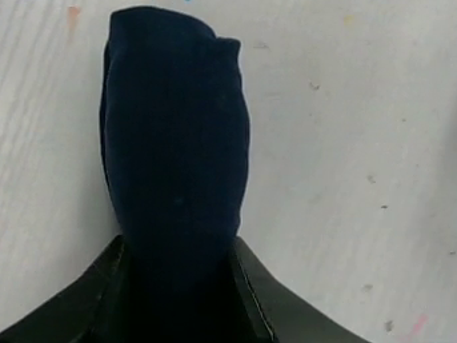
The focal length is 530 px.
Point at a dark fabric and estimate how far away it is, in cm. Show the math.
Position in the image: (175, 126)
Edges: (120, 222), (239, 222)
Size in the image = 239 - 120 = 119 px
Actual size ≈ 2.8 cm
Distance from the camera = focal length * actual size / size in the image = 530 * 2.8 / 119 = 12.5 cm
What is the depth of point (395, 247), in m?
0.175
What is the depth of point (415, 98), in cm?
17.5
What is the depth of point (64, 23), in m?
0.153
